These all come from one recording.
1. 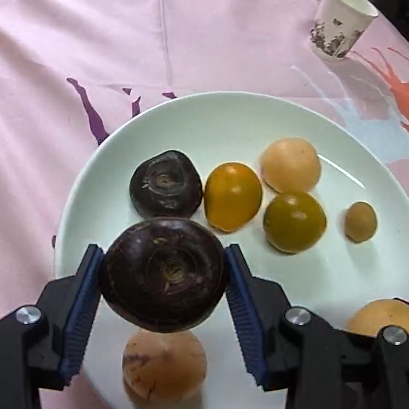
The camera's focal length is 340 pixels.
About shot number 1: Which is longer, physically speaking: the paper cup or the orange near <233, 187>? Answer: The paper cup
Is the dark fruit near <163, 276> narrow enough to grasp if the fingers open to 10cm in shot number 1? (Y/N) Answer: Y
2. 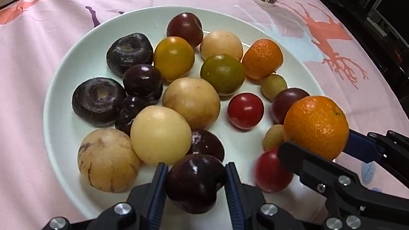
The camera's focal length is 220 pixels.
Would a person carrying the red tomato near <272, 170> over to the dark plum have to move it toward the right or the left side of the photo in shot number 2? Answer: Left
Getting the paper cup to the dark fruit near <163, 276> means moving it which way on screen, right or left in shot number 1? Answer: Left
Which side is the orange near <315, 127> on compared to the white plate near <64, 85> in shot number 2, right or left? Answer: Right
